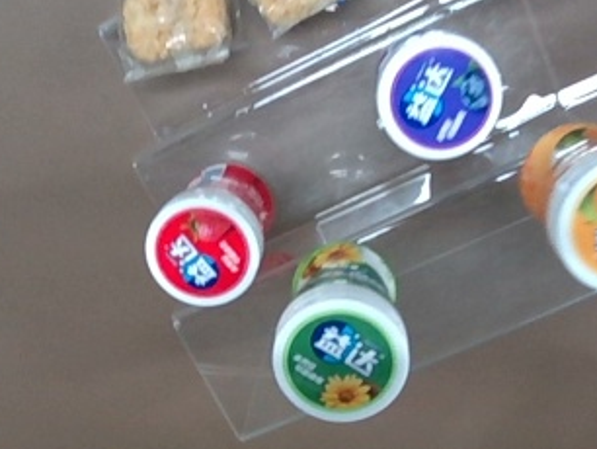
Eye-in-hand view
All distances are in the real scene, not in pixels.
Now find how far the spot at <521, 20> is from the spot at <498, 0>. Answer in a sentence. I'd say 2.0 cm.
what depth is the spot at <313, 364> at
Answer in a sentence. The spot at <313, 364> sits about 30.0 cm away.
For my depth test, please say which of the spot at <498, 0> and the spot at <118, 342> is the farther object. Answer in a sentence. That's the spot at <118, 342>.
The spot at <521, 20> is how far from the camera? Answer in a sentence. It's 47.0 cm away.
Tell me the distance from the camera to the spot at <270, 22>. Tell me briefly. About 44.8 cm from the camera.
